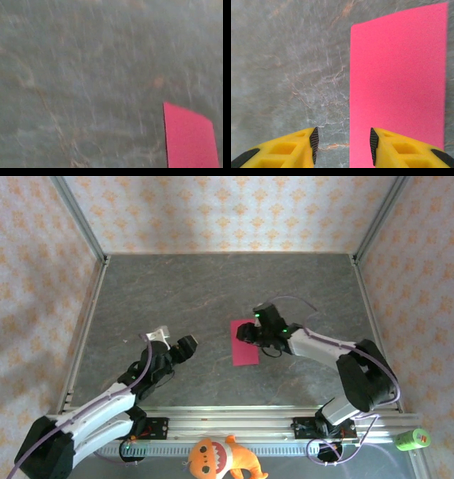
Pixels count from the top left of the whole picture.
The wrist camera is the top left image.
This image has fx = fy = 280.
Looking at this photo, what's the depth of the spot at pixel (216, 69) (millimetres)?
around 444 mm

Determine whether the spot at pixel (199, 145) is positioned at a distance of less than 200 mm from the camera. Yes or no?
no

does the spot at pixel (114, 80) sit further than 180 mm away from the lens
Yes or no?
yes

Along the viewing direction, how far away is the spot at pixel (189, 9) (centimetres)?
around 45.6 cm

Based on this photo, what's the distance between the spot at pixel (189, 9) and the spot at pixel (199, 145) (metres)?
around 0.231 m

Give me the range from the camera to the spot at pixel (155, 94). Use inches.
around 12.1 in

